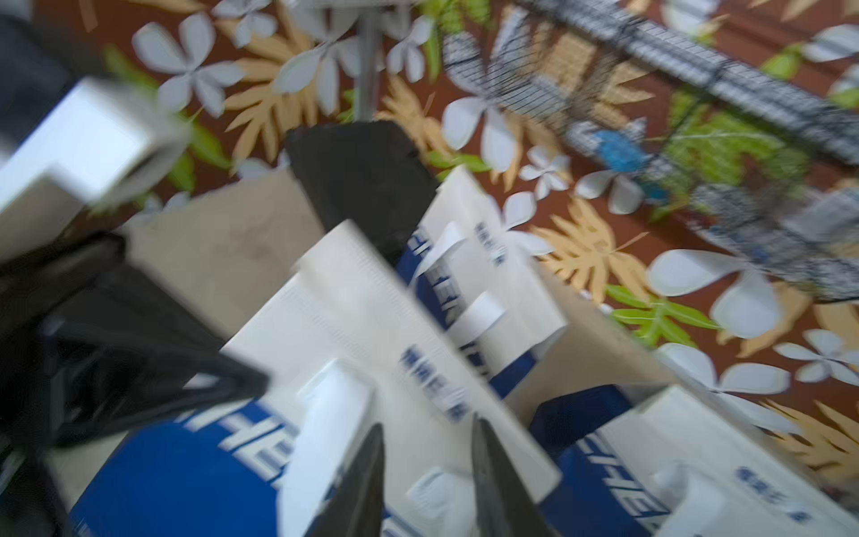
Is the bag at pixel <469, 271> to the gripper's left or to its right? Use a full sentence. With respect to the fingers, the bag at pixel <469, 271> is located on the right.
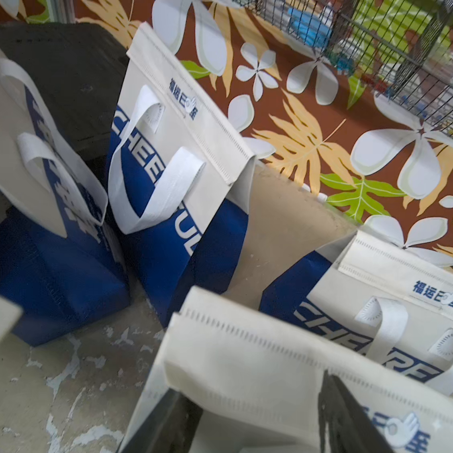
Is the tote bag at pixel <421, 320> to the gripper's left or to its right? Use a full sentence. With respect to the fingers, the tote bag at pixel <421, 320> is located on the right.
